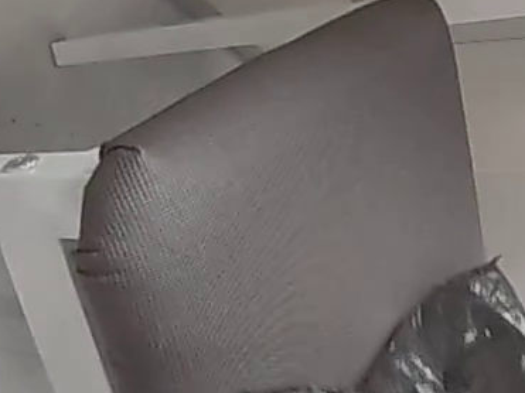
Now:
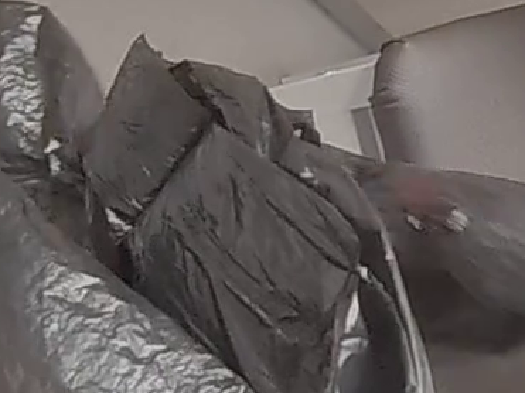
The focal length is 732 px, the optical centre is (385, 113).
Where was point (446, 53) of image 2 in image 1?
[225, 153]
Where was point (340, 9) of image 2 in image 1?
out of view
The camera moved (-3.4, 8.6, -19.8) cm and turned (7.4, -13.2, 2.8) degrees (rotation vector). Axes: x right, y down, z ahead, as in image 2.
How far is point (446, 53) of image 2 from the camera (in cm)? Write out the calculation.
Match in image 1: (225, 153)
Lens distortion: small
With the camera's turn undone = (225, 153) rotated by (-7.4, 13.2, -2.8) degrees = (400, 251)
Parallax in y = 251 - 53 = 198 px
Pixels from centre = 251 - 113 = 138 px
Depth = (focal length · move down - pixels from centre · move ahead) / parallax = (732 · 8.6 - 138 · (-19.8)) / 198 = (6295.2 - (-2732.4)) / 198 = 9027.6 / 198 = 45.6 cm
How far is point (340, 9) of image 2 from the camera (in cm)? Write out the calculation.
Match in image 1: out of view, so can't triangulate
Depth ≈ 102.0 cm
